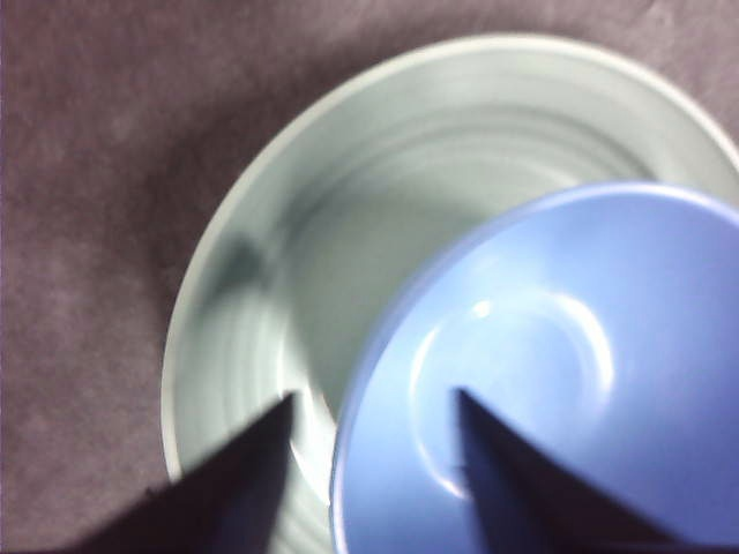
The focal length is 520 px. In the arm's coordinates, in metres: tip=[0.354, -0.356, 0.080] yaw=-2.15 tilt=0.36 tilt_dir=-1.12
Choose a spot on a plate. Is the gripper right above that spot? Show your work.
Plate: pixel (460, 129)
Going straight down, the gripper lands at: (354, 362)
Gap right in the picture ~ 0.033 m
Gap up in the picture ~ 0.074 m
Picture right, in the arm's axes = (cos(yaw), sin(yaw)) = (cos(-2.15), sin(-2.15)) = (-0.547, -0.837)
Picture up, in the arm's axes = (-sin(yaw), cos(yaw)) = (0.837, -0.547)
Move = gap right * picture right + gap up * picture up = 0.033 * (-0.547, -0.837) + 0.074 * (0.837, -0.547) = (0.044, -0.068) m
New position = tip + move = (0.354, -0.356) + (0.044, -0.068) = (0.398, -0.424) m
Distance to move = sqrt(0.044**2 + (-0.068)**2) = 0.081 m
Lined up (within 0.02 m)? 0.081 >= 0.02, so no
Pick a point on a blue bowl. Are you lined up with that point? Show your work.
Blue bowl: pixel (583, 312)
Going straight down, the gripper lands at: (354, 362)
Gap right in the picture ~ 0.073 m
Gap up in the picture ~ 0.016 m
Picture right, in the arm's axes = (cos(yaw), sin(yaw)) = (cos(-2.15), sin(-2.15)) = (-0.547, -0.837)
Picture up, in the arm's axes = (-sin(yaw), cos(yaw)) = (0.837, -0.547)
Move = gap right * picture right + gap up * picture up = 0.073 * (-0.547, -0.837) + 0.016 * (0.837, -0.547) = (-0.027, -0.070) m
New position = tip + move = (0.354, -0.356) + (-0.027, -0.070) = (0.327, -0.426) m
Distance to move = sqrt((-0.027)**2 + (-0.070)**2) = 0.075 m
Lined up (within 0.02 m)? 0.075 >= 0.02, so no
